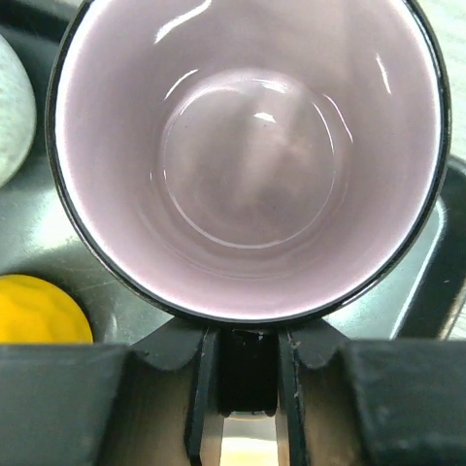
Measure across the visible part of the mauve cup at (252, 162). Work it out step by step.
Real size ~ 8.9 cm
Edge pixels: (52, 162), (444, 162)
Apparent size = 444 - 52 = 392 px
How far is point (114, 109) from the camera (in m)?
0.099
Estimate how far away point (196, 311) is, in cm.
9.3
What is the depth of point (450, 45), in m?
0.201
